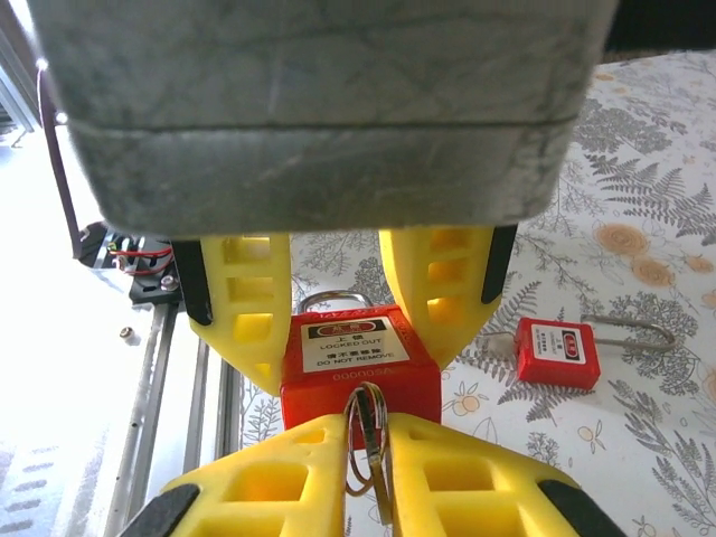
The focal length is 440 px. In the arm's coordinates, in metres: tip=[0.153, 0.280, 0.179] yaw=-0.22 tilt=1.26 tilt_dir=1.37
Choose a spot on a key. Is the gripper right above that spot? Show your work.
Key: at (379, 483)
Where the gripper would land: (367, 440)
Offset right in the picture ~ 0.002 m
Offset up in the picture ~ -0.009 m
Picture right, in the arm's axes = (cos(yaw), sin(yaw)) = (cos(-0.22), sin(-0.22)) = (0.976, -0.218)
Picture up, in the arm's axes = (-sin(yaw), cos(yaw)) = (0.218, 0.976)
Move = offset right * picture right + offset up * picture up = 0.002 * (0.976, -0.218) + (-0.009) * (0.218, 0.976) = (0.000, -0.009) m
Goal = tip + move = (0.153, 0.280) + (0.000, -0.009) = (0.153, 0.271) m
Length of the move = sqrt(0.000**2 + (-0.009)**2) = 0.009 m
Lined up (within 0.02 m)? 0.009 < 0.02, so yes
